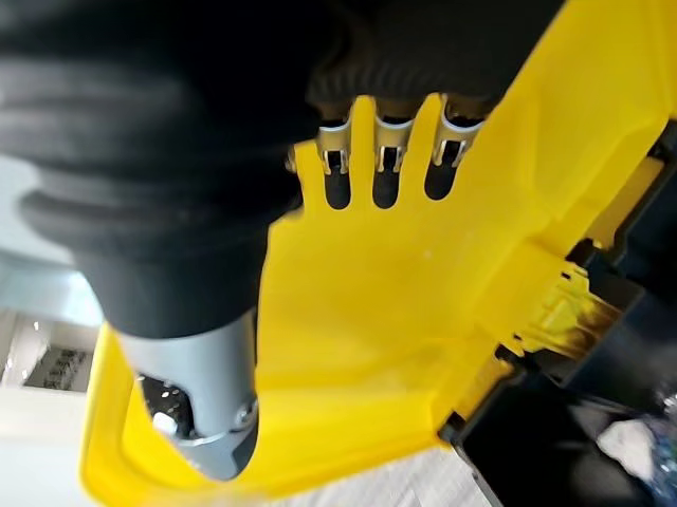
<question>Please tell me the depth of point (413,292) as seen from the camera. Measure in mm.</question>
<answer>267 millimeters</answer>
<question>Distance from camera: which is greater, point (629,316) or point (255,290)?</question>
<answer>point (629,316)</answer>
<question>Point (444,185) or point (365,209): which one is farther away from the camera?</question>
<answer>point (365,209)</answer>
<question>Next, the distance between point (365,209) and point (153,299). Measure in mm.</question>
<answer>173 millimeters</answer>
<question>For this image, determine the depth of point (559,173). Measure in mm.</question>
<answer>268 millimeters</answer>
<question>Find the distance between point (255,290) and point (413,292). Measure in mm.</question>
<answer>214 millimeters</answer>
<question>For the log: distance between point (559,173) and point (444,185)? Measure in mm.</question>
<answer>170 millimeters</answer>
